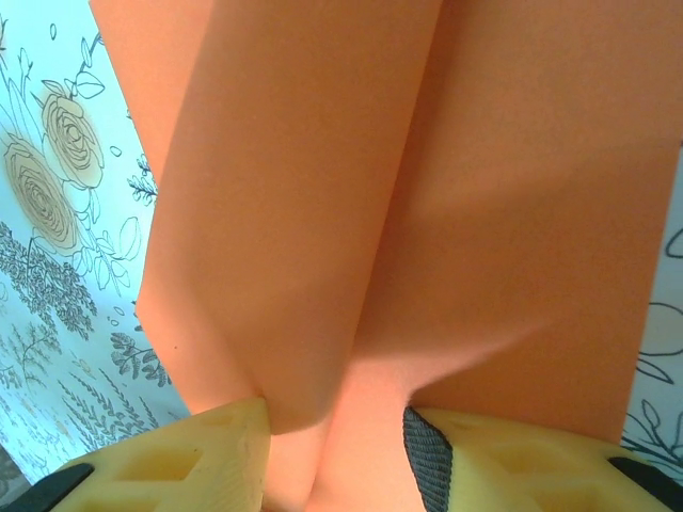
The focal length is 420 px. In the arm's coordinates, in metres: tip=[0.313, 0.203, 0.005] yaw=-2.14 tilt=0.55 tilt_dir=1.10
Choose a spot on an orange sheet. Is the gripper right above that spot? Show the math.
Orange sheet: at (510, 264)
Going straight down, the gripper lands at: (357, 403)
Offset right in the picture ≈ 0.026 m
Offset up in the picture ≈ 0.044 m
Picture right, in the arm's axes = (cos(yaw), sin(yaw)) = (cos(-2.14), sin(-2.14)) = (-0.539, -0.842)
Picture up, in the arm's axes = (-sin(yaw), cos(yaw)) = (0.842, -0.539)
Move = offset right × picture right + offset up × picture up = 0.026 × (-0.539, -0.842) + 0.044 × (0.842, -0.539) = (0.023, -0.046) m
Goal = tip + move = (0.313, 0.203) + (0.023, -0.046) = (0.336, 0.157) m
Distance to move = √(0.023² + (-0.046)²) = 0.051 m
Lined up (within 0.02 m)? 0.051 ≥ 0.02, so no
